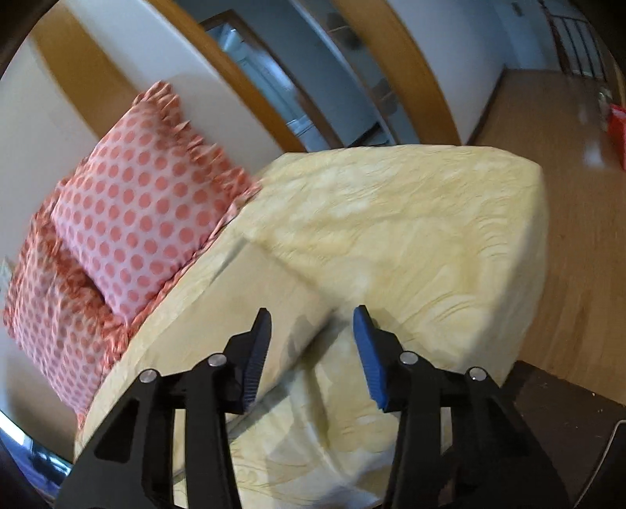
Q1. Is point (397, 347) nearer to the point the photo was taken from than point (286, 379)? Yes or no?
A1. Yes

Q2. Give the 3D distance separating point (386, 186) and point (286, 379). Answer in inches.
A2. Around 6.2in.

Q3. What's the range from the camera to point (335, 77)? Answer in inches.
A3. Estimated at 74.1in.

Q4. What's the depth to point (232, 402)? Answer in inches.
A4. That's 2.5in.

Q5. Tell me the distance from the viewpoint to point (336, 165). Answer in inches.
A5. 10.8in.

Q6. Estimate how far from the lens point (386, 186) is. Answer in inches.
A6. 7.2in, roughly.

